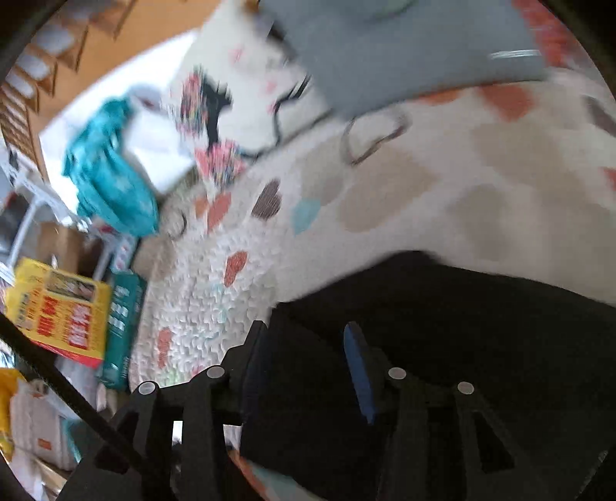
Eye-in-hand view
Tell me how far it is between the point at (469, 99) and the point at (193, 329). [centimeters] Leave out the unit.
56.1
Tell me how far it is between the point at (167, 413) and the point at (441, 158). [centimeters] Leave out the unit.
28.6
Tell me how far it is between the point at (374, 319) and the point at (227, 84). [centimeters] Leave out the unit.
44.2
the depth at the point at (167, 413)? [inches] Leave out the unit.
2.4
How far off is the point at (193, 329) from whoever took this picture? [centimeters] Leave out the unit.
38.1
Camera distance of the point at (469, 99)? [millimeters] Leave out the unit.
192
